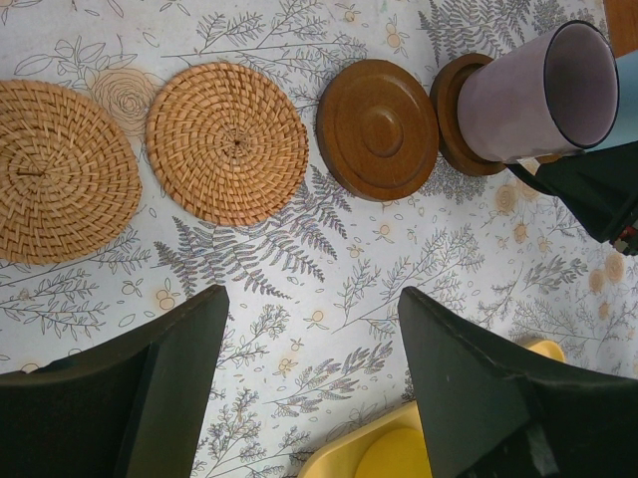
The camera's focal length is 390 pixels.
Depth estimate for the spot at column 445, row 345, please.
=> That's 97 mm.
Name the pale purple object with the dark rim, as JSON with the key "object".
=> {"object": "mug"}
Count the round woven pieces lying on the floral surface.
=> Two
What's the camera's distance to the brown coaster @ column 447, row 112?
=> Close to 329 mm.
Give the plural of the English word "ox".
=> The plural of "ox" is "oxen".
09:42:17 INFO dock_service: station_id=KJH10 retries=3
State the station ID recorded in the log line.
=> The station ID in the log line is KJH10.
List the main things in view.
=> Woven mats, wooden coasters, a mug, a yellow container, a patterned tablecloth, gripper jaws
